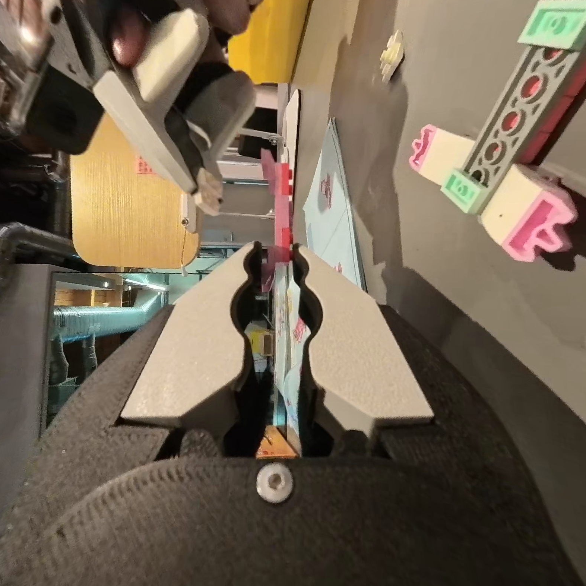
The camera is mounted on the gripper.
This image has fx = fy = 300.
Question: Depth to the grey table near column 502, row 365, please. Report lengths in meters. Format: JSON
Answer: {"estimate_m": 0.097}

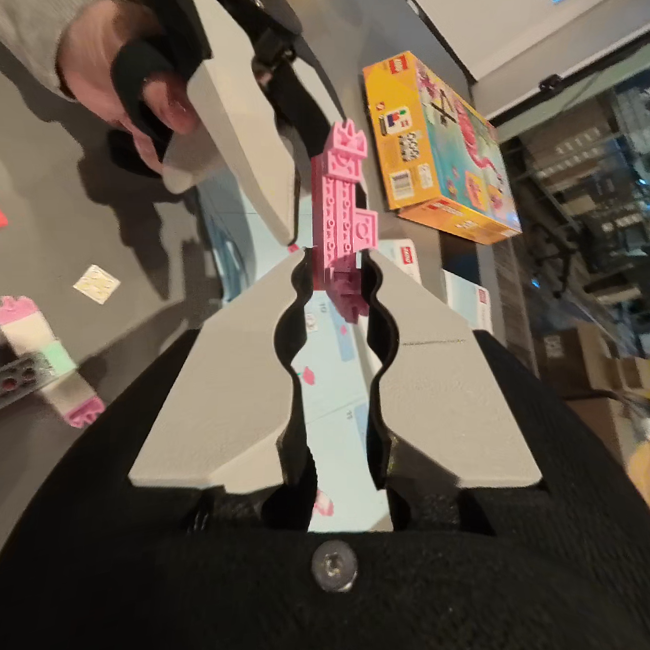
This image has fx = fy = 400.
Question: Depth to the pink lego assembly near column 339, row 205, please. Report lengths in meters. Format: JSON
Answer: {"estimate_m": 0.136}

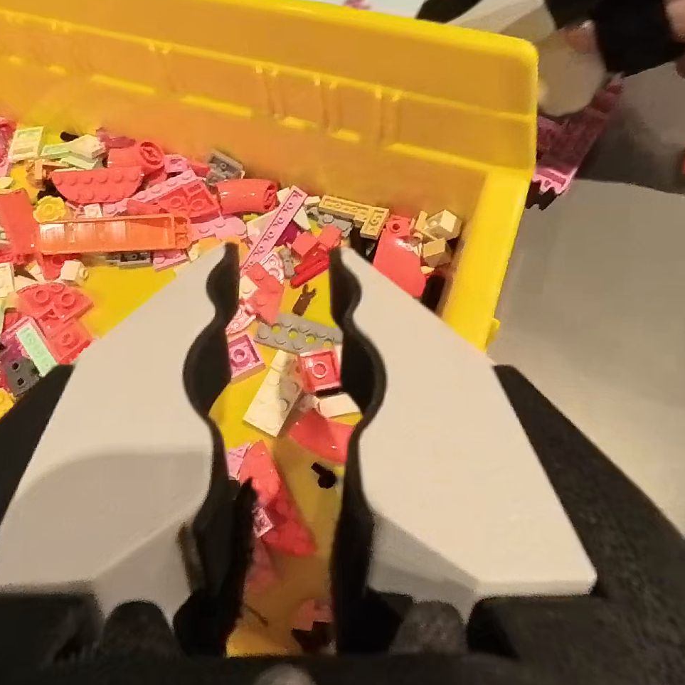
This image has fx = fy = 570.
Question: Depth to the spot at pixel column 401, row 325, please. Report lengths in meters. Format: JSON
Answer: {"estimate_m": 0.106}

